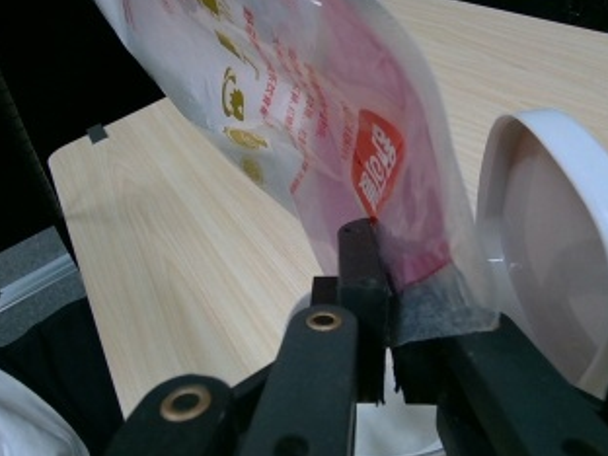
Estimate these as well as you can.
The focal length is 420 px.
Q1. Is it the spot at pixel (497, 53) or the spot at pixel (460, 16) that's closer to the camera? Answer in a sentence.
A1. The nearer one is the spot at pixel (497, 53).

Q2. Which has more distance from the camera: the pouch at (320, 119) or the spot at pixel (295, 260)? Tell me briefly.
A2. Farther: the spot at pixel (295, 260)

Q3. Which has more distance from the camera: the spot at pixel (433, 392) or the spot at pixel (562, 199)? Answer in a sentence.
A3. The more distant is the spot at pixel (562, 199).

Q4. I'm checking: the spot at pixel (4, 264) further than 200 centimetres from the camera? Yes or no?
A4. no

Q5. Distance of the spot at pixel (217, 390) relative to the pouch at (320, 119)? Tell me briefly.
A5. Straight line: 8.9 centimetres.

